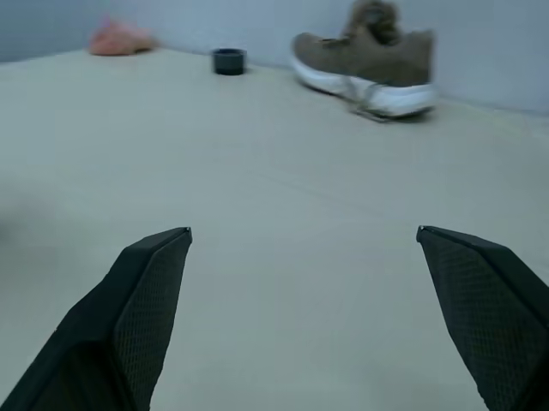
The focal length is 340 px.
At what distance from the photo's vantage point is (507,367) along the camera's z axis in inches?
2.55

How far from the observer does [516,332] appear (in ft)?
0.205

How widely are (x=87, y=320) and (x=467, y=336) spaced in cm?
8.1

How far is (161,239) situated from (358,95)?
18.57 inches

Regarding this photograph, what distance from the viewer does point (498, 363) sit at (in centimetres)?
6.8

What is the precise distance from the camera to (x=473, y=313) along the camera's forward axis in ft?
0.249

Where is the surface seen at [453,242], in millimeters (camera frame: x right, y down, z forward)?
(46, 9, 84)

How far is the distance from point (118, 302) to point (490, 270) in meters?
0.074

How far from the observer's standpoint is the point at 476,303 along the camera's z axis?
2.93 inches

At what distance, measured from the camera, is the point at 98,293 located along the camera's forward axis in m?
0.063

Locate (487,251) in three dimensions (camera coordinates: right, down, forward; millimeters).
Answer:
(47, 10, 73)

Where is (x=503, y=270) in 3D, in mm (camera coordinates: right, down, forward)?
(47, 13, 68)

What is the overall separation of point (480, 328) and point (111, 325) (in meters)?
0.075

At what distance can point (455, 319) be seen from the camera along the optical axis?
8.3 centimetres

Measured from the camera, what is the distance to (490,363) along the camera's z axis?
0.070 metres

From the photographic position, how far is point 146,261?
0.234 ft

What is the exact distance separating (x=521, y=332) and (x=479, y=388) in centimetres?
2.0
